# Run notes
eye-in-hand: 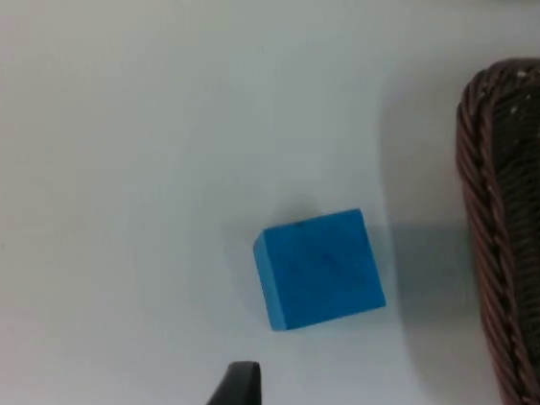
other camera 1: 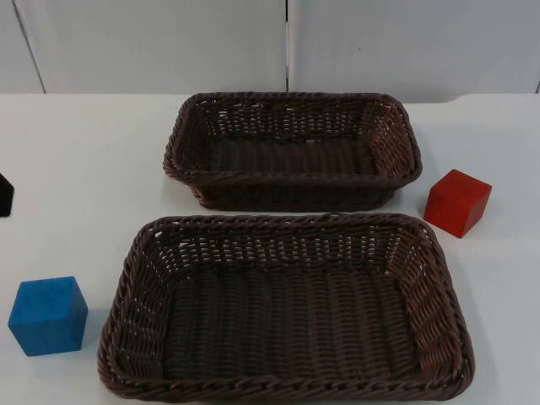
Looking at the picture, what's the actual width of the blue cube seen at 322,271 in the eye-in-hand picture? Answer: About 6.0 centimetres
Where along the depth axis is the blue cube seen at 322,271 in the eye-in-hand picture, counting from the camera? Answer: About 27.3 centimetres
